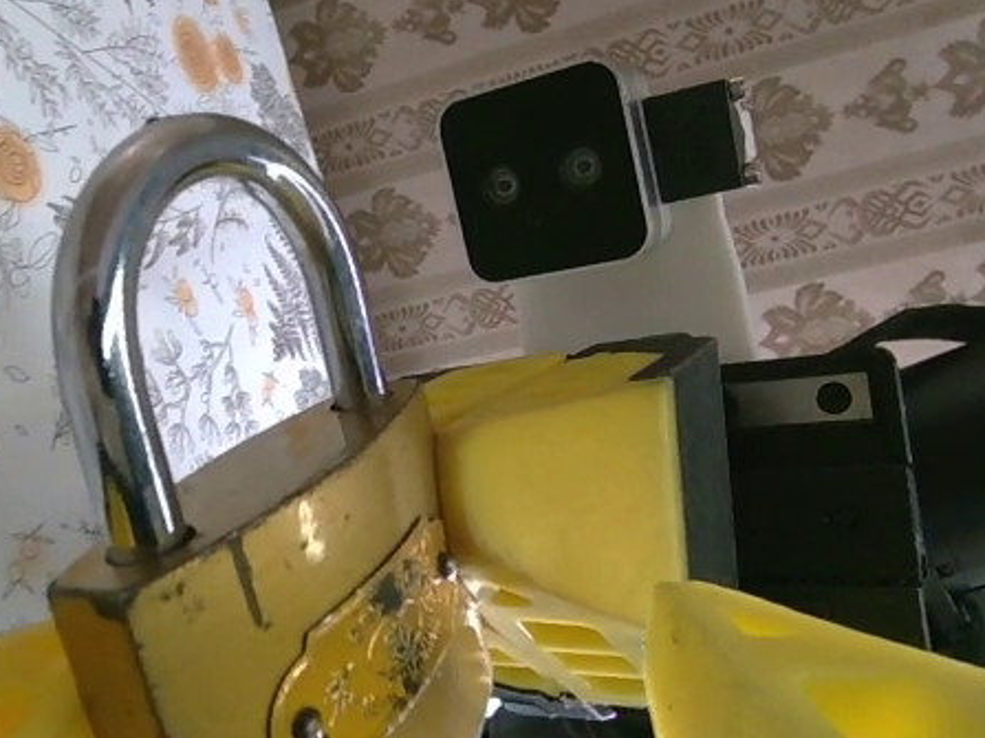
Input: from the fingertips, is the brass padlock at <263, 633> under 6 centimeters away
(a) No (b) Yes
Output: b
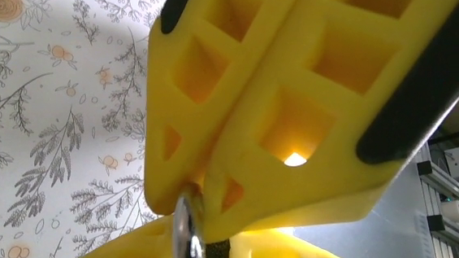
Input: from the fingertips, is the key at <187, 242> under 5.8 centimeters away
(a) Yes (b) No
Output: a
